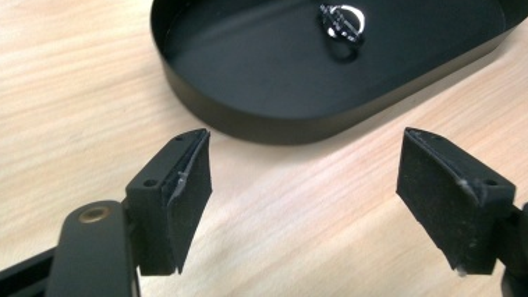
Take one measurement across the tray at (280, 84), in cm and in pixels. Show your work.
True size ~ 23.2 cm
Edge pixels: (159, 52), (488, 52)
Size in the image = 488 - 159 = 329 px
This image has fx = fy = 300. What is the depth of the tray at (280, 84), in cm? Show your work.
Distance from the camera = focal length * true size / size in the image = 300 * 23.2 / 329 = 21.2 cm
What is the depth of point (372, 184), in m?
0.167
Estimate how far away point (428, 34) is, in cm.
23.3
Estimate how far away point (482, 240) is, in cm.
6.9
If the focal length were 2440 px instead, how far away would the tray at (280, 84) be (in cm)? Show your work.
Distance from the camera = focal length * true size / size in the image = 2440 * 23.2 / 329 = 172.1 cm
